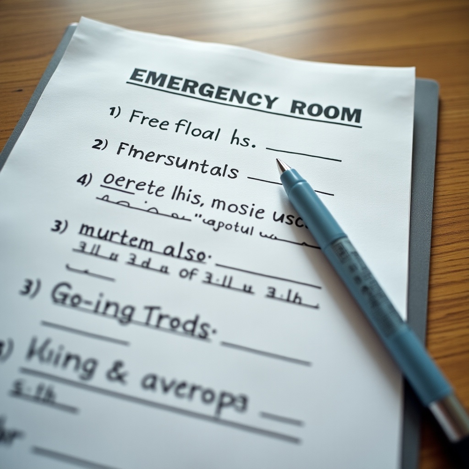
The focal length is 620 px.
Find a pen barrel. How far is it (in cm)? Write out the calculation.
Position in the image: (367, 291)
Endpoints: (286, 171), (440, 398)
Apparent size = sqrt((440 - 286)**2 + (398 - 171)**2) = 274 px
True size ~ 10.8 cm
Depth = focal length * true size / apparent size = 620 * 10.8 / 274 = 24.4 cm
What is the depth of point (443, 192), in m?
0.286
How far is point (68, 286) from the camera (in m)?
0.251
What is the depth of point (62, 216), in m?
0.265
